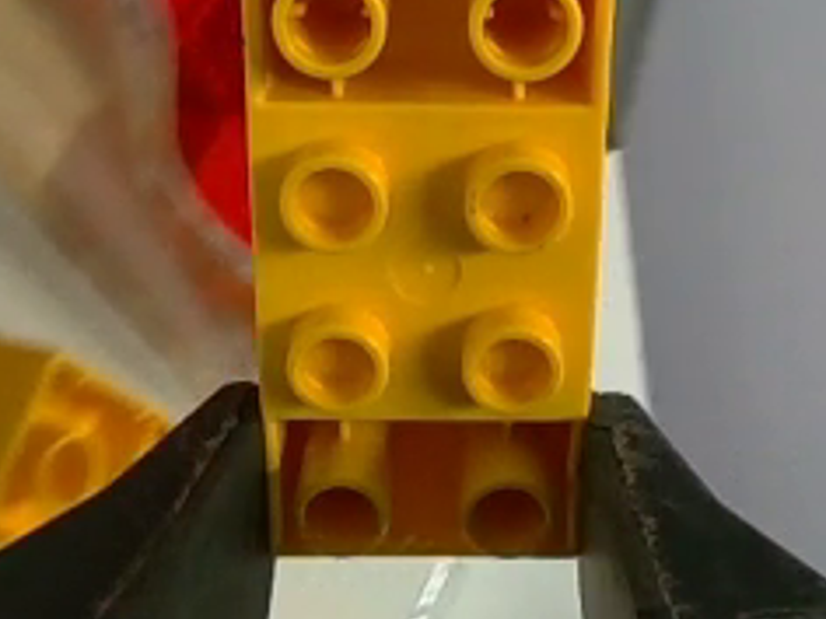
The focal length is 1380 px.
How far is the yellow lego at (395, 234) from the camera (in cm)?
13.1
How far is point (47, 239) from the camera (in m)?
0.249
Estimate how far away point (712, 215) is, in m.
0.531
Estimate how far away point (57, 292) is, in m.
0.252
